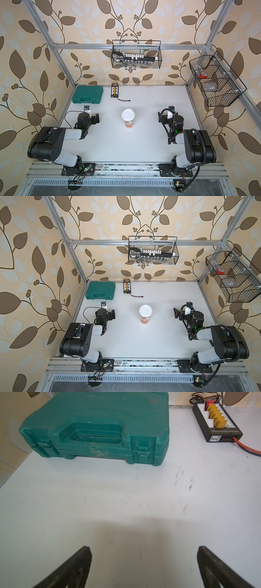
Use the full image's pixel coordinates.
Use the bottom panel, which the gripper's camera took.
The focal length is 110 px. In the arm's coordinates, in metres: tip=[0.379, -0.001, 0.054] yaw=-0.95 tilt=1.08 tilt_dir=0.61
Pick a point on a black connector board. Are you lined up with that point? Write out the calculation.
Black connector board: pixel (216, 421)
Going straight down, the gripper lands at: (143, 556)
Offset right in the image ≈ 0.158 m
Offset up in the image ≈ 0.233 m
Image right, in the arm's axes = (cos(yaw), sin(yaw)) = (cos(-0.95), sin(-0.95)) = (0.582, -0.813)
Image up, in the arm's axes = (-sin(yaw), cos(yaw)) = (0.813, 0.582)
Move = offset right × image right + offset up × image up = 0.158 × (0.582, -0.813) + 0.233 × (0.813, 0.582) = (0.281, 0.007) m
Goal = tip + move = (0.379, -0.001) + (0.281, 0.007) = (0.660, 0.006) m
Length of the move = √(0.281² + 0.007²) = 0.281 m
Lined up (within 0.02 m)? 0.281 ≥ 0.02, so no
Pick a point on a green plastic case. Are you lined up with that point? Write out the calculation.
Green plastic case: pixel (96, 427)
Going straight down, the gripper lands at: (143, 556)
Offset right in the image ≈ -0.084 m
Offset up in the image ≈ 0.180 m
Image right, in the arm's axes = (cos(yaw), sin(yaw)) = (cos(-0.95), sin(-0.95)) = (0.582, -0.813)
Image up, in the arm's axes = (-sin(yaw), cos(yaw)) = (0.813, 0.582)
Move = offset right × image right + offset up × image up = -0.084 × (0.582, -0.813) + 0.180 × (0.813, 0.582) = (0.097, 0.173) m
Goal = tip + move = (0.379, -0.001) + (0.097, 0.173) = (0.476, 0.172) m
Length of the move = √(0.097² + 0.173²) = 0.198 m
Lined up (within 0.02 m)? 0.198 ≥ 0.02, so no
